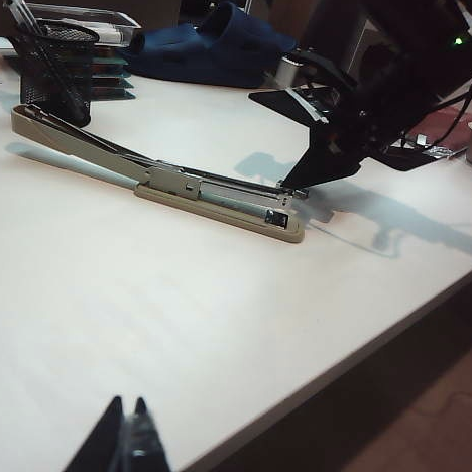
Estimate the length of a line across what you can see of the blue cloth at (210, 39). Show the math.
Physical span ≈ 12.9 cm
Edge pixels: (206, 84), (213, 10)
Apparent span = √((213 − 206)² + (84 − 10)²) = 74 px
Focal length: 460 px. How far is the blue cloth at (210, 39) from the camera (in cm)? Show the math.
Depth = focal length × physical span ÷ apparent span = 460 × 12.9 ÷ 74 = 80.2 cm
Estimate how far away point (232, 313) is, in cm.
32.3
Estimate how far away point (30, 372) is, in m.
0.26
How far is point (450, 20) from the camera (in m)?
0.35
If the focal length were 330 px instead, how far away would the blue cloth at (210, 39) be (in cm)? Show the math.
Depth = focal length × physical span ÷ apparent span = 330 × 12.9 ÷ 74 = 57.5 cm
